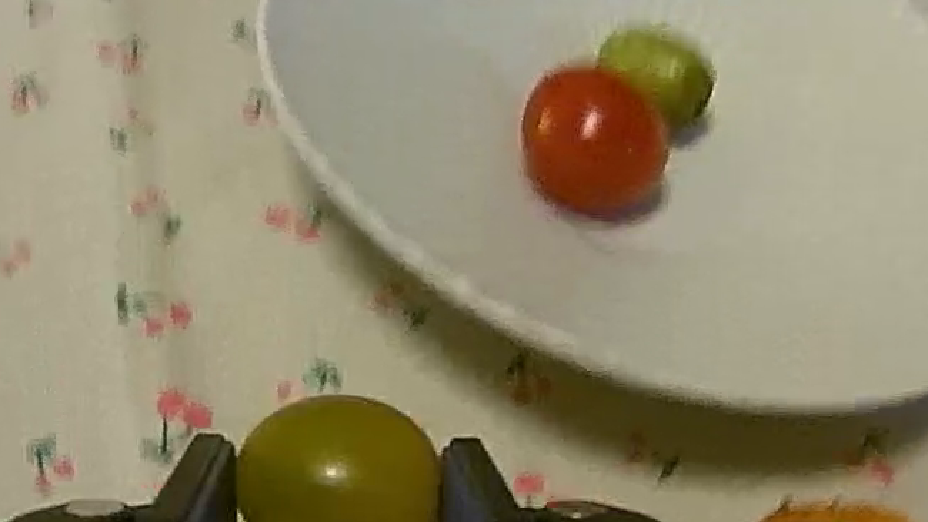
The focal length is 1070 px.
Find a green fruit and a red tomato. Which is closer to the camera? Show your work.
Green fruit: at (650, 60), depth ≈ 28.6 cm
Red tomato: at (594, 144), depth ≈ 25.4 cm
Comparison: 25.4 < 28.6
Answer: red tomato
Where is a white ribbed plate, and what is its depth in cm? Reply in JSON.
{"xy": [840, 247], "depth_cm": 25.9}
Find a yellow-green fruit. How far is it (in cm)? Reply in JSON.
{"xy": [333, 478], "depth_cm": 14.4}
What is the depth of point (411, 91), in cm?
27.2
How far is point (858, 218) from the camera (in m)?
0.27
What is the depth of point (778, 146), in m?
0.29
